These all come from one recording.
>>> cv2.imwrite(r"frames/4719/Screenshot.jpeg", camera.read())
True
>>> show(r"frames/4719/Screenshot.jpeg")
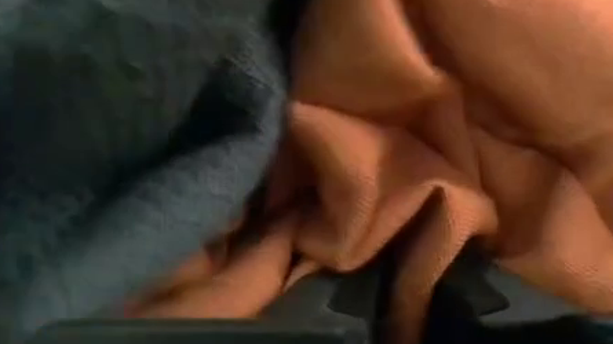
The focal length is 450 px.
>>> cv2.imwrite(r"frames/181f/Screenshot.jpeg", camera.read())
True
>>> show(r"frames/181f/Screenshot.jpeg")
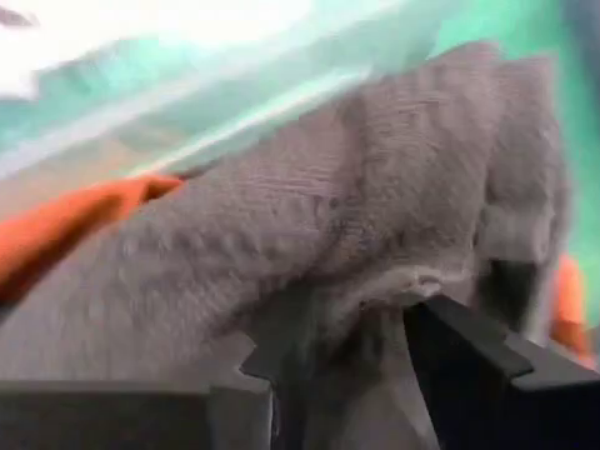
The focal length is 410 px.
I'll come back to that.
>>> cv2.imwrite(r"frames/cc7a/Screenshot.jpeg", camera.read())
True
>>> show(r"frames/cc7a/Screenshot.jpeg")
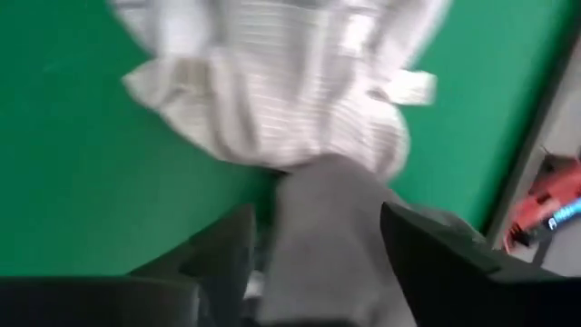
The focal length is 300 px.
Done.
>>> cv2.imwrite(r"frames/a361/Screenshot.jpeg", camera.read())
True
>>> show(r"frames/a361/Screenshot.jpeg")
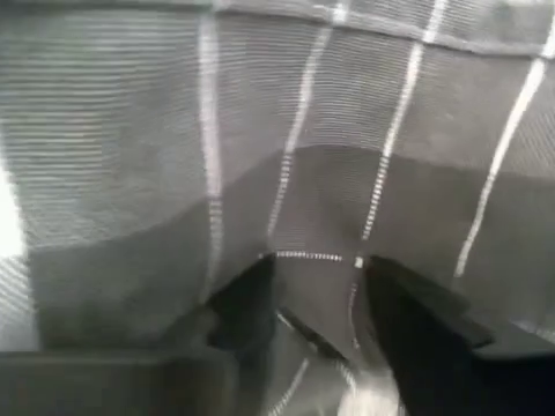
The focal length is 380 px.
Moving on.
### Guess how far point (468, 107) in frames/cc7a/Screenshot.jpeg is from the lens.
Approx. 34.9 centimetres

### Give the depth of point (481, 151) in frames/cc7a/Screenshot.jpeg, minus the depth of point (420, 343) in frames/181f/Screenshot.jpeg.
27.5 centimetres

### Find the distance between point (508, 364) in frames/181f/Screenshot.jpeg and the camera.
Approx. 6.2 centimetres

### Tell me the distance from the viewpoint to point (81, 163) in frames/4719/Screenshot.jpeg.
Approx. 7.8 centimetres

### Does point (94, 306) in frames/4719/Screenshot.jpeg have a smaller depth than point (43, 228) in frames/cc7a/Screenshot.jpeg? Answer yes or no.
Yes

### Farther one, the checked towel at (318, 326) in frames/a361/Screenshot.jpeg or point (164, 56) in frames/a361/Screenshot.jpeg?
The checked towel at (318, 326) in frames/a361/Screenshot.jpeg

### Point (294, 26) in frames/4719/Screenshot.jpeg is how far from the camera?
Approx. 8.9 centimetres

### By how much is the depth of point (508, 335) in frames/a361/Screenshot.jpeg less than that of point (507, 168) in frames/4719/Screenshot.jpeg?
2.6 centimetres

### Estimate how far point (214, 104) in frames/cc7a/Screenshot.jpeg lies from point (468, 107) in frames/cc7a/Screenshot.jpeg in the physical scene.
Approx. 29.4 centimetres

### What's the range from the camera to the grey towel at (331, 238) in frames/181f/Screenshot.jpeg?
Approx. 9.7 centimetres

